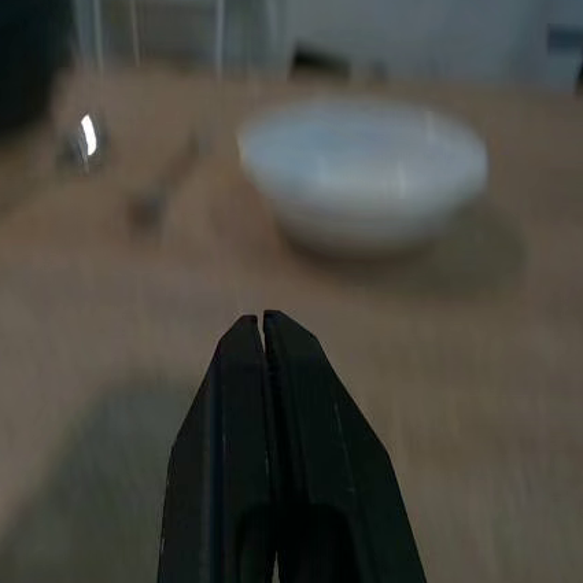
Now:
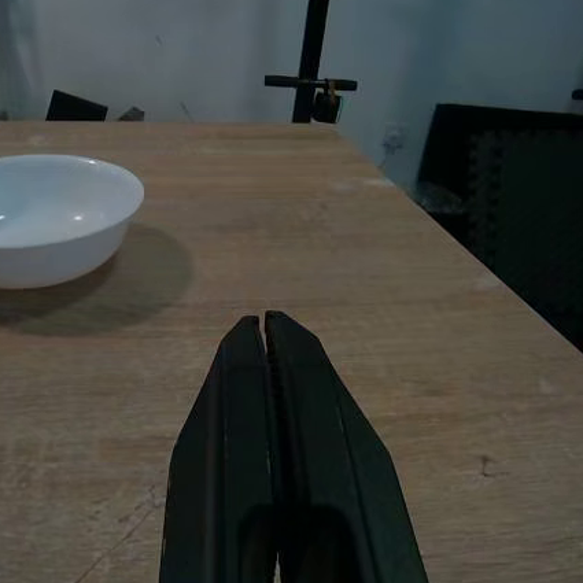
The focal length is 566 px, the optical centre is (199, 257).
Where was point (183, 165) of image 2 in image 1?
[495, 129]
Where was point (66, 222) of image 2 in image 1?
[390, 184]
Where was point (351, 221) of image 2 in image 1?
out of view
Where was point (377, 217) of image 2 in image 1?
out of view
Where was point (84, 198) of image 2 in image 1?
[410, 157]
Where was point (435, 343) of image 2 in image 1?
out of view
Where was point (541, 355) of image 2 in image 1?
out of view
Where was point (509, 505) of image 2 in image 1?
out of view
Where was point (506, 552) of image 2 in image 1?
out of view
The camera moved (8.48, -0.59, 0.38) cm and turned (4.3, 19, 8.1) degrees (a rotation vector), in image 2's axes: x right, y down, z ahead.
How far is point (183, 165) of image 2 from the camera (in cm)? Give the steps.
Same point in image 1: (495, 129)
Lens distortion: small
Corrected for the turn = (495, 129) rotated by (-4.3, -19, -8.1) degrees = (268, 160)
Parallax in x = 268 - 183 = 85 px
Pixels from centre = 268 - 199 = 69 px
Depth = (focal length × move right - pixels from centre × move ahead) / parallax = (566 × 8.48 - 69 × 0.38) / 85 = (4799.68 - 26.22) / 85 = 4773.46 / 85 = 56.2 cm
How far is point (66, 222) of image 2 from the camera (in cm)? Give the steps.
Same point in image 1: (390, 184)
Lens distortion: small
Corrected for the turn = (390, 184) rotated by (-4.3, -19, -8.1) degrees = (187, 218)
Parallax in x = 187 - 66 = 121 px
Pixels from centre = 187 - 199 = -12 px
Depth = (focal length × move right - pixels from centre × move ahead) / parallax = (566 × 8.48 - (-12) × 0.38) / 121 = (4799.68 - (-4.56)) / 121 = 4804.24 / 121 = 39.7 cm
